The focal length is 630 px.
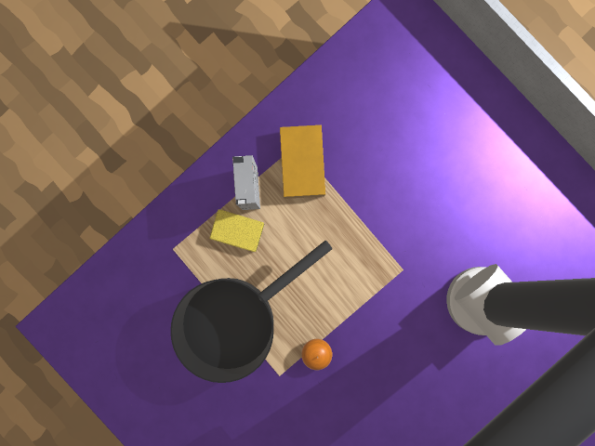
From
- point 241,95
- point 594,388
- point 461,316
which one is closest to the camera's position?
point 594,388

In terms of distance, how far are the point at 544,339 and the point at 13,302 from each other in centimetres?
153.1

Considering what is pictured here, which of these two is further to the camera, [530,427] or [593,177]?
[593,177]

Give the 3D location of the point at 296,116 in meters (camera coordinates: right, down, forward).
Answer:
(-0.003, -0.229, 1.364)

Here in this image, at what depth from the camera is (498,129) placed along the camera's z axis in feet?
4.486

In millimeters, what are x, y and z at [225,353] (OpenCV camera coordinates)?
(-152, 275, 1334)

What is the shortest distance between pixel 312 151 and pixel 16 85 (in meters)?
1.175

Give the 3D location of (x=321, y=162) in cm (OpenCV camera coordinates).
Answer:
(4.9, -12.5, 130.5)

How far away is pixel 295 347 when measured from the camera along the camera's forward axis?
4.398ft

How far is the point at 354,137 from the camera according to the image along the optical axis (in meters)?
1.363

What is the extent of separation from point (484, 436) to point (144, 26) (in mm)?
1673

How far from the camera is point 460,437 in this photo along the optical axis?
1.339 m

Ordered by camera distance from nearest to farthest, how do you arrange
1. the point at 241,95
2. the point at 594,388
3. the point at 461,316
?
the point at 594,388 → the point at 461,316 → the point at 241,95

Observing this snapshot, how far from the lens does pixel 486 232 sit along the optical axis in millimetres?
1358

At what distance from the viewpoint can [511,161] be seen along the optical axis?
1.365 metres

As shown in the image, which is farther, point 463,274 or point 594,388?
point 463,274

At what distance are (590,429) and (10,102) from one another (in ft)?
6.127

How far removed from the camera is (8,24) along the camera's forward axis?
6.546 ft

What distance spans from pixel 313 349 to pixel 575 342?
0.562 m

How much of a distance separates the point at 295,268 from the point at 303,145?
0.867ft

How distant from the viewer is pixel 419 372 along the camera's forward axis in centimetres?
134.4

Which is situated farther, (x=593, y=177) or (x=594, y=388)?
(x=593, y=177)

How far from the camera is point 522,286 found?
1.073 meters
